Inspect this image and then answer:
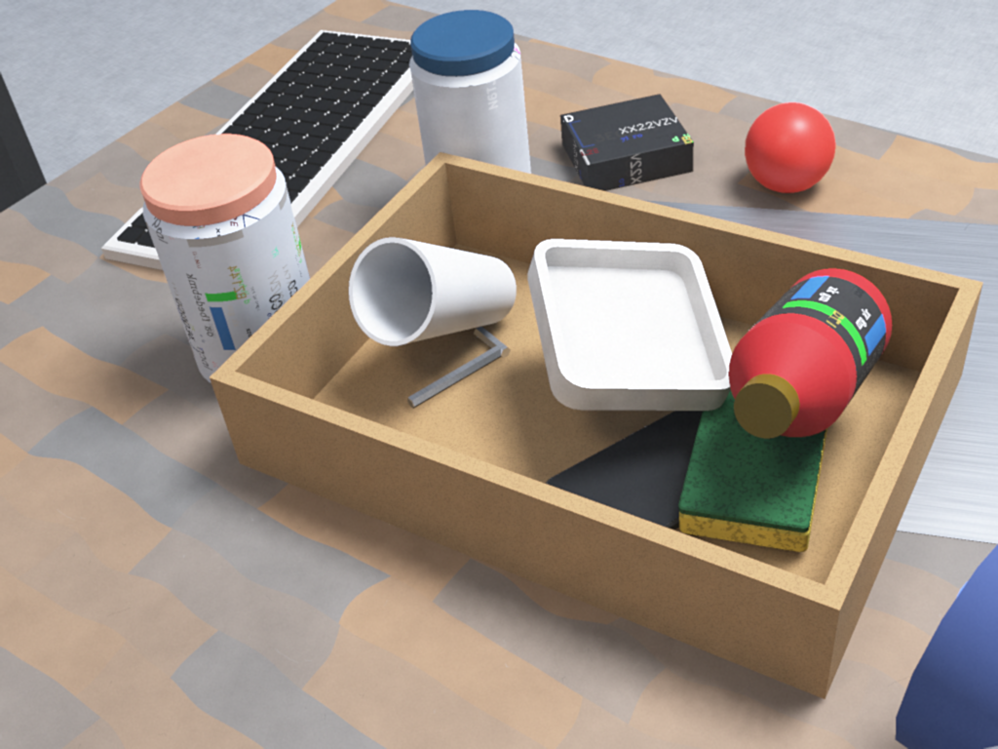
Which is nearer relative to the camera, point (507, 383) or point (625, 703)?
point (625, 703)

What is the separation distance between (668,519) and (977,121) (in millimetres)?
1986

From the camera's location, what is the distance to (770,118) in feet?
2.898

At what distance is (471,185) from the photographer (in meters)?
0.858

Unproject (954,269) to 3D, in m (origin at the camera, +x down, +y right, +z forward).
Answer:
(-0.073, 0.316, 0.834)

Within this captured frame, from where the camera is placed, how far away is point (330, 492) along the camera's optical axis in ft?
2.382

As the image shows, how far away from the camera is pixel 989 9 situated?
2701 mm

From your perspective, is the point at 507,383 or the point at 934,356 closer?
the point at 934,356

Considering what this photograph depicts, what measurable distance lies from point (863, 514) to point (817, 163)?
36.8cm

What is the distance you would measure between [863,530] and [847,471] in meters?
0.127

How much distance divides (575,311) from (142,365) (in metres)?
0.318

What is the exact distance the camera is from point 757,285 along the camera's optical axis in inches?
30.82

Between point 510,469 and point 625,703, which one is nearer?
point 625,703

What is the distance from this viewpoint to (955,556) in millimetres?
659

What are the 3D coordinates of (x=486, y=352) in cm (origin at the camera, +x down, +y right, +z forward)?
(-1.5, -0.8, 80.2)

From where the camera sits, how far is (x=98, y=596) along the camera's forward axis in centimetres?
69.5

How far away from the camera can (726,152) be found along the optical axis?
967 millimetres
